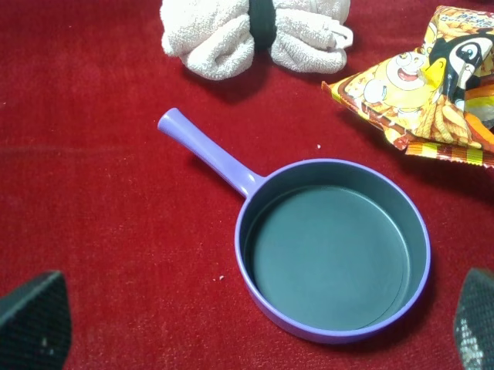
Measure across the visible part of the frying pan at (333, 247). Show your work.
True size ≈ 12.7 cm
Opposite edges: (234, 242), (368, 168)
Size in the image = √((368 − 234)² + (242 − 168)²) = 153 px
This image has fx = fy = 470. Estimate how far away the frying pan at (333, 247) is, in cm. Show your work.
Depth = focal length × true size / size in the image = 470 × 12.7 / 153 = 39.0 cm
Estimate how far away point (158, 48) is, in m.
0.517
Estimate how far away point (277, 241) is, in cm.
39.0
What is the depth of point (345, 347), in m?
0.348
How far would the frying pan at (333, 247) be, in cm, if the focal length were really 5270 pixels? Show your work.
Depth = focal length × true size / size in the image = 5270 × 12.7 / 153 = 437.4 cm
